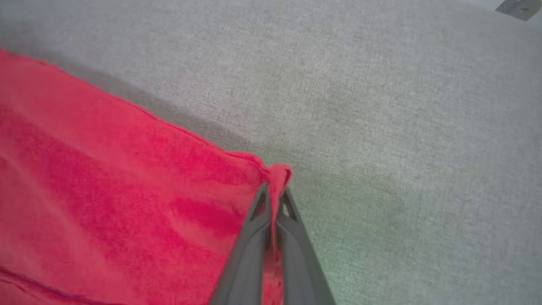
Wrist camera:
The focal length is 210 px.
line length the point at (493, 245) to the point at (103, 74) (cm): 32.7
the point at (186, 133) observed depth (cm): 14.6
depth reading for the point at (493, 245) (cm): 14.1
